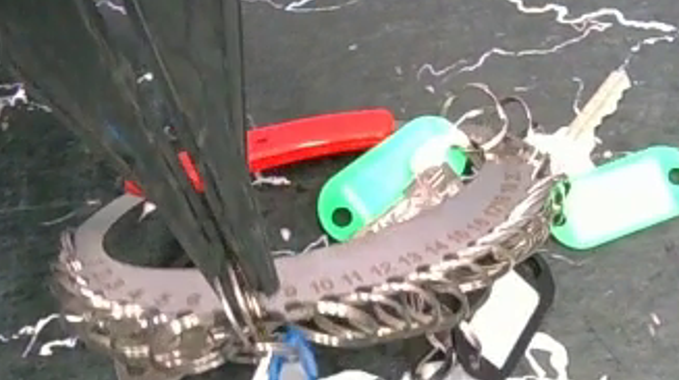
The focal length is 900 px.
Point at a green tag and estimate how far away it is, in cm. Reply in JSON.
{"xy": [636, 192], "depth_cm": 26.8}
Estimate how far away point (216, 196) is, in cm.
17.6
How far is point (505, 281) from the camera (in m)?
0.24
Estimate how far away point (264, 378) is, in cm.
20.4
